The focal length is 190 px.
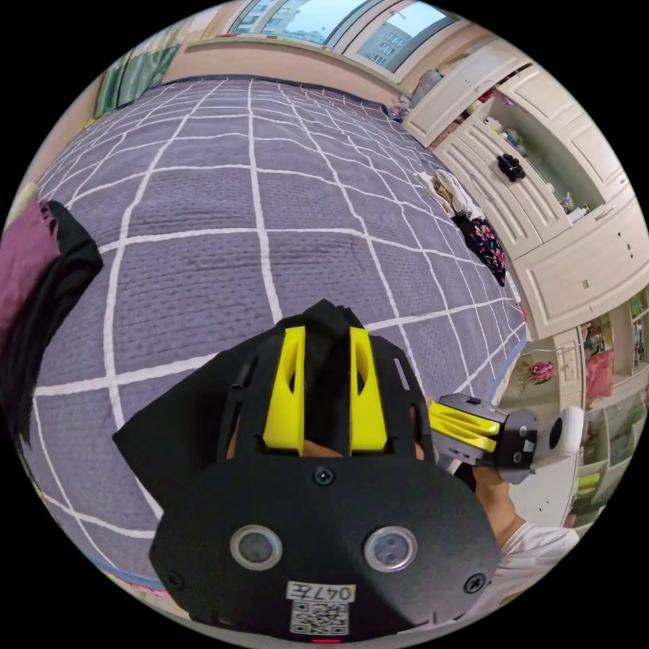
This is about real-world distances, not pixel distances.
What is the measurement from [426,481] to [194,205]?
31.7 cm

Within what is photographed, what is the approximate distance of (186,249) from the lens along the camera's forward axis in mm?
165

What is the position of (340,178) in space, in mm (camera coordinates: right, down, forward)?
(31, -324, 337)

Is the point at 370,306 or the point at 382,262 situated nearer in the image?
the point at 370,306

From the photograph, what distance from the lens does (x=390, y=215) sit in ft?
1.207

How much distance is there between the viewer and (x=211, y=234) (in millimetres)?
182

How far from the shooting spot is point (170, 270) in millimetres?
152

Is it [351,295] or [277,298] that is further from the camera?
[351,295]

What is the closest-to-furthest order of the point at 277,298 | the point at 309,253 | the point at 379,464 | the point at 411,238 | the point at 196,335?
the point at 379,464 → the point at 196,335 → the point at 277,298 → the point at 309,253 → the point at 411,238

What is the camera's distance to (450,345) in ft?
1.080

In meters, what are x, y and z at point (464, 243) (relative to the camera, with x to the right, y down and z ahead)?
(0.526, -0.321, 0.565)

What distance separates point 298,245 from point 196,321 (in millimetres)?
154

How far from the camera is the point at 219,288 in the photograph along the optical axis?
173 mm

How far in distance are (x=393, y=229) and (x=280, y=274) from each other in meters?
0.280

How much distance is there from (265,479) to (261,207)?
0.943ft

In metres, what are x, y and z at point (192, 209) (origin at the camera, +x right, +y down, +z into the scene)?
(-0.169, -0.149, 0.176)

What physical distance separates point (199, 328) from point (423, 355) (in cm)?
30.4

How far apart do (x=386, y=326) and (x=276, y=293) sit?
0.154 metres

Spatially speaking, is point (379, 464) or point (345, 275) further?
point (345, 275)

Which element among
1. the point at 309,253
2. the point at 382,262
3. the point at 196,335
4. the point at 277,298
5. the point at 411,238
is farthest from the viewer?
the point at 411,238

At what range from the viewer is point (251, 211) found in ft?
0.707

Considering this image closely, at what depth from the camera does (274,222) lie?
226 millimetres

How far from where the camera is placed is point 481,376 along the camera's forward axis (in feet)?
1.202
